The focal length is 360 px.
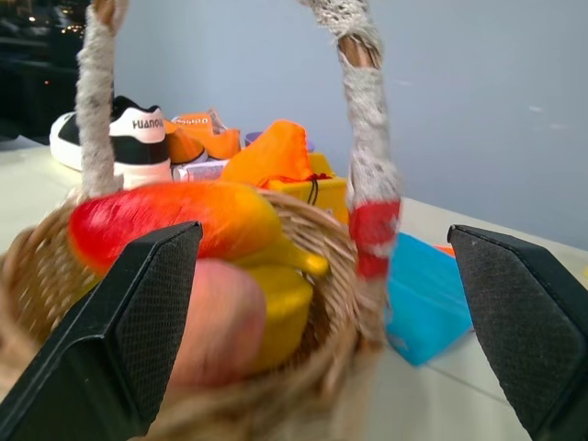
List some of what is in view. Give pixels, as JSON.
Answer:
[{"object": "mango", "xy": [165, 221]}]

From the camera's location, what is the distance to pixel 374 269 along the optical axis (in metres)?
0.14

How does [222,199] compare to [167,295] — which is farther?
[222,199]

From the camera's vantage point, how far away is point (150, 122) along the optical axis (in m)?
0.48

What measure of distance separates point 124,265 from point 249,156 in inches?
15.41

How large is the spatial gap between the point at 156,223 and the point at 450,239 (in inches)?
5.45

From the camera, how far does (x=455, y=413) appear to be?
0.23m

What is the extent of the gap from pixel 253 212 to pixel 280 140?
26.7cm

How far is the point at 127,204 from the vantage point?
18.5 centimetres

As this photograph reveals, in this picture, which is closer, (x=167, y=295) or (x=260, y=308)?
(x=167, y=295)

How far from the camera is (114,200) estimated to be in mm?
188

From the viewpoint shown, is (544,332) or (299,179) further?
(299,179)

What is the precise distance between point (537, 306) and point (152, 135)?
49.8 cm

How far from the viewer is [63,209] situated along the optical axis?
21.7 centimetres

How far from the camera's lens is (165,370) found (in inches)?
2.95

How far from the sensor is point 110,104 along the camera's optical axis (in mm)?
210

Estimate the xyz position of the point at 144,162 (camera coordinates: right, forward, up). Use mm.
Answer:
(-195, 486, 77)

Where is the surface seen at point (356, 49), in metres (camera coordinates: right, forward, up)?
(0.022, 0.120, 0.056)
